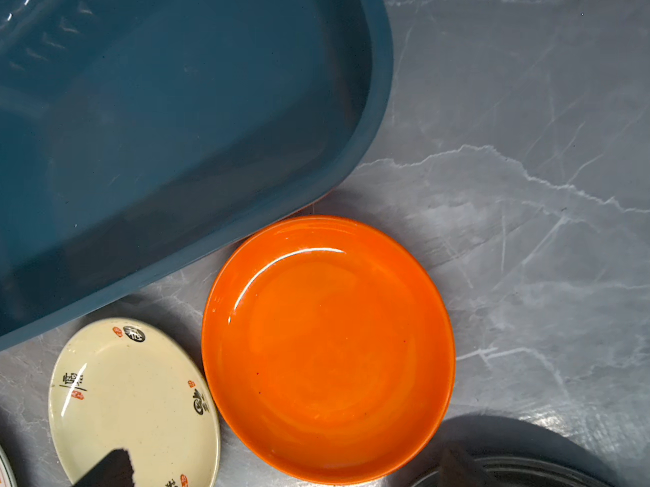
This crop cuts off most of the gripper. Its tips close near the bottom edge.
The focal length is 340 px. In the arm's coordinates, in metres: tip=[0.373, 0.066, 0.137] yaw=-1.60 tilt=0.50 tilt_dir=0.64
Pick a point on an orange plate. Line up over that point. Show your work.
Orange plate: pixel (327, 348)
Spot straight below the gripper: (344, 344)
Error right in the image: about -0.011 m
Error up in the image: about -0.002 m
Image right, in the arm's axes = (cos(yaw), sin(yaw)) = (cos(-1.60), sin(-1.60)) = (-0.029, -1.000)
Image up, in the arm's axes = (-sin(yaw), cos(yaw)) = (1.000, -0.029)
Move = error right * image right + error up * image up = -0.011 * (-0.029, -1.000) + (-0.002) * (1.000, -0.029) = (-0.002, 0.011) m
New position = tip + move = (0.373, 0.066) + (-0.002, 0.011) = (0.371, 0.077) m
Distance to move = sqrt((-0.002)^2 + 0.011^2) = 0.011 m
Lined up to begin with (within 0.02 m)? 0.011 < 0.02, so yes
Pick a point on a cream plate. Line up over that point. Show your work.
Cream plate: pixel (132, 425)
Spot straight below the gripper: (344, 344)
Error right in the image: about -0.166 m
Error up in the image: about -0.076 m
Image right, in the arm's axes = (cos(yaw), sin(yaw)) = (cos(-1.60), sin(-1.60)) = (-0.029, -1.000)
Image up, in the arm's axes = (-sin(yaw), cos(yaw)) = (1.000, -0.029)
Move = error right * image right + error up * image up = -0.166 * (-0.029, -1.000) + (-0.076) * (1.000, -0.029) = (-0.071, 0.168) m
New position = tip + move = (0.373, 0.066) + (-0.071, 0.168) = (0.302, 0.234) m
Distance to move = sqrt((-0.071)^2 + 0.168^2) = 0.182 m
Lined up to begin with (within 0.02 m)? 0.182 >= 0.02, so no
